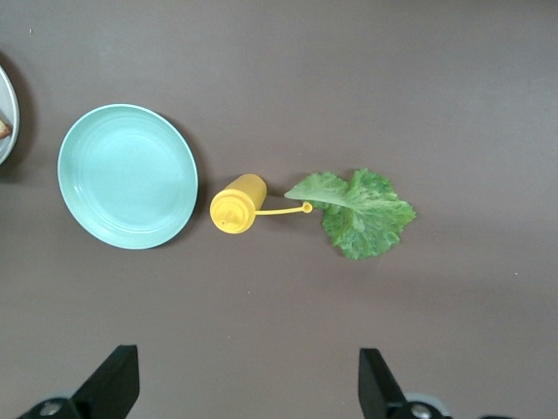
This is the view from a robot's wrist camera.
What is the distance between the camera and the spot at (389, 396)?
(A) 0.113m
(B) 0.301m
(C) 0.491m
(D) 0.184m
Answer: (A)
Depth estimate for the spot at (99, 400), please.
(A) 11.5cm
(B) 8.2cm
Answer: (A)
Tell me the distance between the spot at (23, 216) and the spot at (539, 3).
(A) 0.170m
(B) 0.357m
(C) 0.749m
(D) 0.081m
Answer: (C)
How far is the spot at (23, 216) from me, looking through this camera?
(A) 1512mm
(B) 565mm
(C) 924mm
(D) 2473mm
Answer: (B)
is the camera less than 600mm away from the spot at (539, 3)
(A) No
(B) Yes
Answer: (B)
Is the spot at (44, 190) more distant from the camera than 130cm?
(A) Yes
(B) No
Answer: (B)
